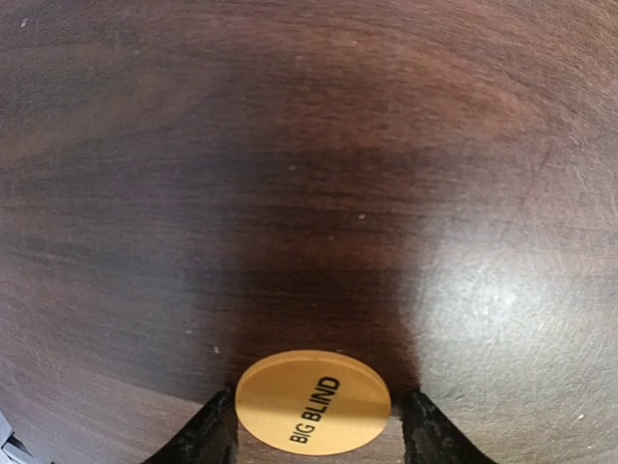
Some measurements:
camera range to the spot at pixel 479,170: 6.7 cm
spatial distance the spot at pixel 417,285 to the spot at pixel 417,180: 2.6 cm
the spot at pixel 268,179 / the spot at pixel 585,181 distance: 8.2 cm
